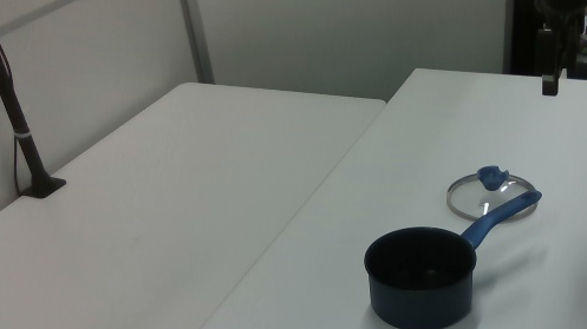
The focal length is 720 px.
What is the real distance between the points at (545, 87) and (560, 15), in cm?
10.1
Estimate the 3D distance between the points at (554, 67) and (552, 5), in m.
0.08
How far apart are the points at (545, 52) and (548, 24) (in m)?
0.04
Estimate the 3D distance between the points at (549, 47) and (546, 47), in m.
0.008
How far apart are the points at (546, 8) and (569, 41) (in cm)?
11.4
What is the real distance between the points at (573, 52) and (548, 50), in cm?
12.6
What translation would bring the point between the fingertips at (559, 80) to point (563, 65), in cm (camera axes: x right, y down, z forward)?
1.5, -3.1, 2.8
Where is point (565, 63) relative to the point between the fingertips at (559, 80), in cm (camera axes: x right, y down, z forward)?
1.6, -3.4, 2.5
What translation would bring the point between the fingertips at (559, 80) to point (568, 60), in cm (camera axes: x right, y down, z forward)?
2.0, -3.6, 2.0
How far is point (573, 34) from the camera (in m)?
1.05
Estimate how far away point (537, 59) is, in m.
0.99
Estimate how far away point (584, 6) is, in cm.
97.9
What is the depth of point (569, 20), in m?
1.02
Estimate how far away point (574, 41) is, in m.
1.07
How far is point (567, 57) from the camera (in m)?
1.09
